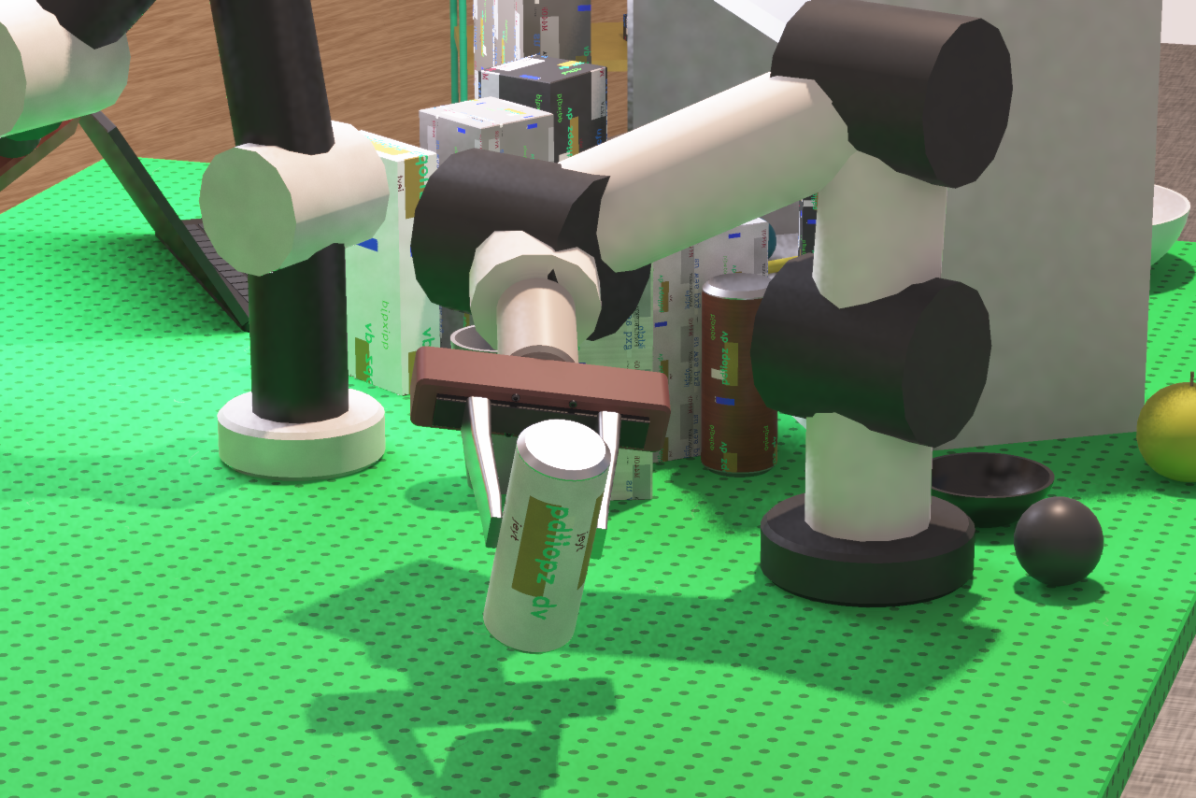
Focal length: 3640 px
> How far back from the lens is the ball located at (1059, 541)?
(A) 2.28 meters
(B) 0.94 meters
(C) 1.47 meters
(A)
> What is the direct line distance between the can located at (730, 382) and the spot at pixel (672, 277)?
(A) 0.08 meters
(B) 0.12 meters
(A)
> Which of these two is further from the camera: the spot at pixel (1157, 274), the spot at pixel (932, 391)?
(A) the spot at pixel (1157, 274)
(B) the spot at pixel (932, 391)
(A)
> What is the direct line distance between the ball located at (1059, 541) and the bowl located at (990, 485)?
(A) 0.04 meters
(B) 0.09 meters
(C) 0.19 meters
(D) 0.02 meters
(C)
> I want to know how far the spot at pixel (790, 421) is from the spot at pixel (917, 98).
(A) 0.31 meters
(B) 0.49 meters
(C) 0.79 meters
(B)
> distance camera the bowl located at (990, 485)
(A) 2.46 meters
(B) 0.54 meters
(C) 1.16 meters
(A)
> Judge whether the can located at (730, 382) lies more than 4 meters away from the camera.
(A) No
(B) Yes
(A)
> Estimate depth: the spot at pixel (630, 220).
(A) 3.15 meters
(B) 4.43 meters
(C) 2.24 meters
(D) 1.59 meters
(C)
